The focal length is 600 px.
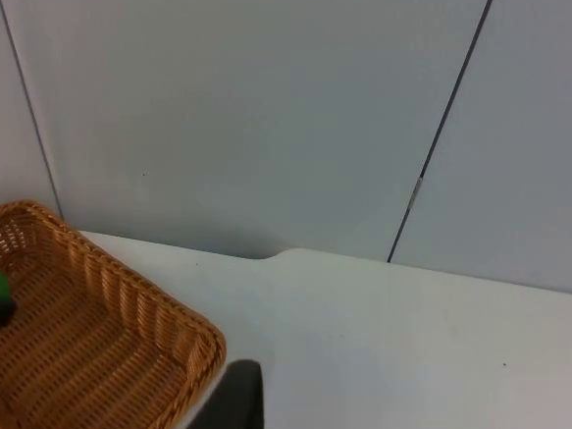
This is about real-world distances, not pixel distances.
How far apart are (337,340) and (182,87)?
1.002ft

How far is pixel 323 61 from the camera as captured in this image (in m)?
0.525

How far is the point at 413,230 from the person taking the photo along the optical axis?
0.673 m

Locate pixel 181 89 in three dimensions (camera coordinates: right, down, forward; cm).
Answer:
(-9.9, -11.7, 57.1)

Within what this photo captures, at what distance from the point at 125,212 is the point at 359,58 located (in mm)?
351

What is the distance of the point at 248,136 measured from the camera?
60.3cm

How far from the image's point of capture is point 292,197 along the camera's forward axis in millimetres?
659

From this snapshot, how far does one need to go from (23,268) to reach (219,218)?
8.60 inches

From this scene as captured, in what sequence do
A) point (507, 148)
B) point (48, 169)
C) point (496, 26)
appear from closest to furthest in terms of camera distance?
1. point (496, 26)
2. point (507, 148)
3. point (48, 169)

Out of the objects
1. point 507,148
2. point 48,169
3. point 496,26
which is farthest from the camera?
point 48,169

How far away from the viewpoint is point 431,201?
63.5 centimetres

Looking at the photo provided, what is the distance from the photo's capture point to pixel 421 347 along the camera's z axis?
64.6 centimetres

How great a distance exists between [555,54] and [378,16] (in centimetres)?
14.6

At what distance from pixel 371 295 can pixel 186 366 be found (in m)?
0.229

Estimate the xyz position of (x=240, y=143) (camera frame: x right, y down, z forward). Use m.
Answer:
(-0.046, -0.072, 0.611)

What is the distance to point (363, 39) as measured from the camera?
50.5cm

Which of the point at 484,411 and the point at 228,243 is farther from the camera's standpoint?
the point at 228,243

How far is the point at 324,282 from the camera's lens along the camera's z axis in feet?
2.273

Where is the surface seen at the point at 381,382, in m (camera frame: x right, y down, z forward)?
(0.098, 0.174, 0.613)

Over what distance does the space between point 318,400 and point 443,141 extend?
0.922 ft

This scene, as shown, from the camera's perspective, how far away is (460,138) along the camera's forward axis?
56.7cm

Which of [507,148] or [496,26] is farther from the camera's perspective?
[507,148]

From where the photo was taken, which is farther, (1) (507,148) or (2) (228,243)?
(2) (228,243)
